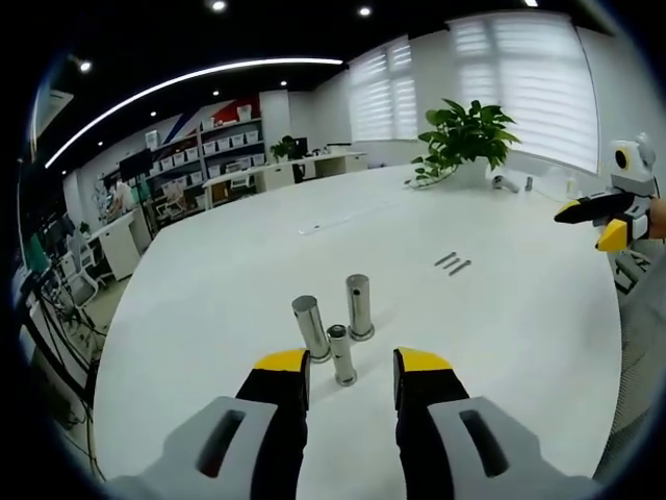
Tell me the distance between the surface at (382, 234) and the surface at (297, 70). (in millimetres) 5280 mm.
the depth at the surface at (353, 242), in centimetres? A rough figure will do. 39 cm.
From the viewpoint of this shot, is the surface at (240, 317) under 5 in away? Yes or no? No.
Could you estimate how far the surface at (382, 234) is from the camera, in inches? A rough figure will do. 16 in.
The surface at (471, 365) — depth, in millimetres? 156 mm.
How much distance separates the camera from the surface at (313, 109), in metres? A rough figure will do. 4.75 m.
